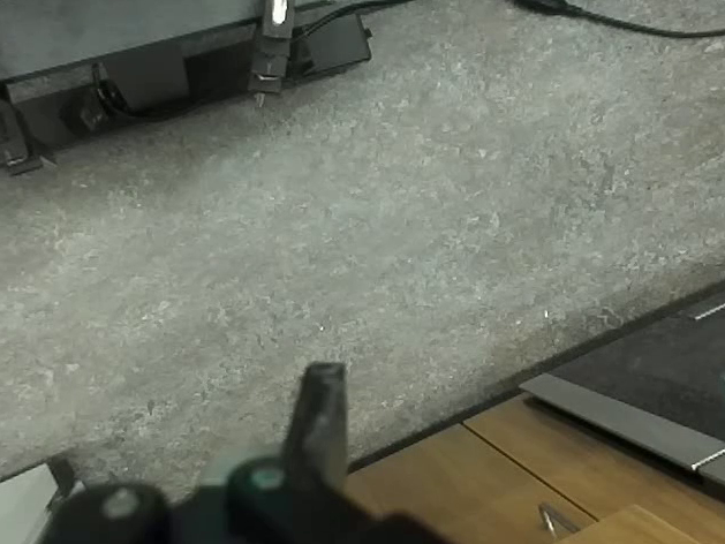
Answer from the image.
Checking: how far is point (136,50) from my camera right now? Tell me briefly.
It's 0.52 metres away.
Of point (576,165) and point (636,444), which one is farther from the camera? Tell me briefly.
Looks like point (576,165).
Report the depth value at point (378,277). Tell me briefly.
1.28 metres, roughly.
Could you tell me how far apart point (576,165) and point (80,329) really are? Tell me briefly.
approx 0.79 metres
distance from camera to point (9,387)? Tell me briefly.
Roughly 1.24 metres.
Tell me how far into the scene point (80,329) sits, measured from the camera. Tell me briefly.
That's 1.25 metres.
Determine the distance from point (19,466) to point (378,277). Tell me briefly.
About 0.59 metres.
